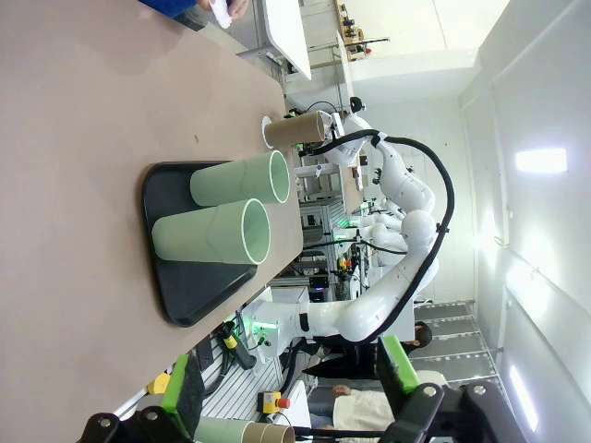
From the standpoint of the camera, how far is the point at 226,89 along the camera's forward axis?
29.66 inches

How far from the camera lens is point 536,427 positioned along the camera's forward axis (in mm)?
2385

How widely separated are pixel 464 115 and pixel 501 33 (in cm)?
151.5

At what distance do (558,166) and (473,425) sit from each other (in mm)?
3481

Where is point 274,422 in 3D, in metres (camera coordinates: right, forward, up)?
(-0.049, 1.024, -0.667)

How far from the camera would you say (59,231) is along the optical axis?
31.1cm

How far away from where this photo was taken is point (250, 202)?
0.45 m

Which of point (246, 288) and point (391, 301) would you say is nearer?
point (246, 288)

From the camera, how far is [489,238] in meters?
4.11

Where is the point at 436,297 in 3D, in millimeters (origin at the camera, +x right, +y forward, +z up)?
(2267, 4753, -1060)

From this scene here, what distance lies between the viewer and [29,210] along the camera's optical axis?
27.2cm

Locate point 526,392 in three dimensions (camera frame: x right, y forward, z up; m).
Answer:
(2.695, 2.786, -1.858)

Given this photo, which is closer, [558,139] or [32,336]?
[32,336]

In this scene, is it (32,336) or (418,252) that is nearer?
(32,336)

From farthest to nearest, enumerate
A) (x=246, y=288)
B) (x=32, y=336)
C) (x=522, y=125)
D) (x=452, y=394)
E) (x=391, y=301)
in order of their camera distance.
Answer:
(x=522, y=125) > (x=391, y=301) > (x=246, y=288) > (x=32, y=336) > (x=452, y=394)

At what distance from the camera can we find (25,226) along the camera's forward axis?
0.874 feet

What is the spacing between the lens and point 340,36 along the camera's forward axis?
145.94 inches

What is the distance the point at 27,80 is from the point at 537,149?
12.830 feet

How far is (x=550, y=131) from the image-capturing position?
2491mm

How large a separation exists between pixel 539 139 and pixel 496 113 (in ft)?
3.71

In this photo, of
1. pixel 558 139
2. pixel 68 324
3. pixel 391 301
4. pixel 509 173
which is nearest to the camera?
pixel 68 324

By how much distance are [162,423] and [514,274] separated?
14.269 feet

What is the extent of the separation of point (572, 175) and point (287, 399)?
2.99m
